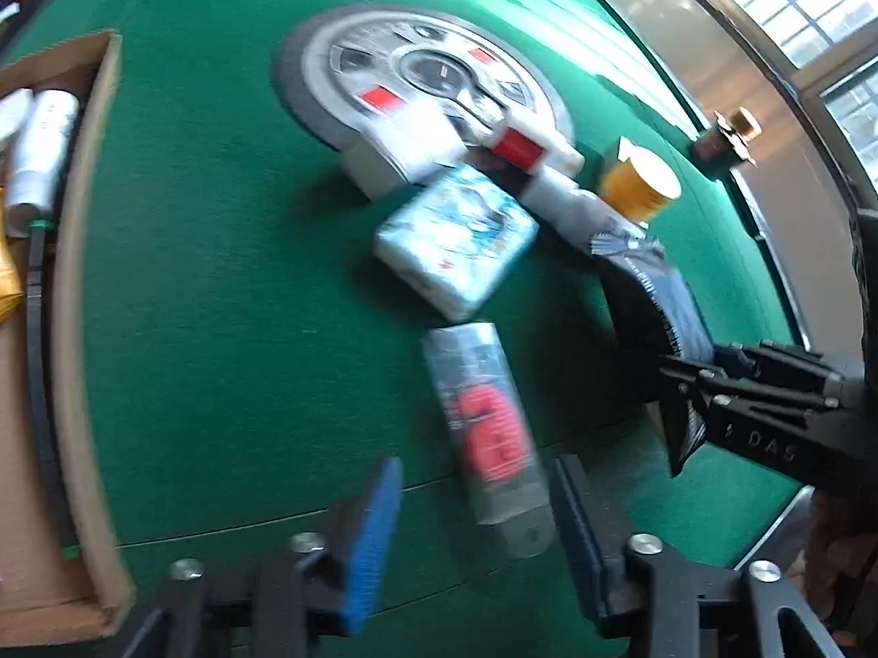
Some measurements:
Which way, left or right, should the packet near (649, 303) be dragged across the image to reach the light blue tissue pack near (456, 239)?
left
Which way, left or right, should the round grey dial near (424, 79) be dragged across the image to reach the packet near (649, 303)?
right
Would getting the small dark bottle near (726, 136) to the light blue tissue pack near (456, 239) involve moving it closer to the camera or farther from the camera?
closer
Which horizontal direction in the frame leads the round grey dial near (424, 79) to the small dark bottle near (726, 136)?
right
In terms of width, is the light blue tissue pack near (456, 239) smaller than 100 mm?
yes
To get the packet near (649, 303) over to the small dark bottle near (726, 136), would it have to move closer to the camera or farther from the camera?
farther
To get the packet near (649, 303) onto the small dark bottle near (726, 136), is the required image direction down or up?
up
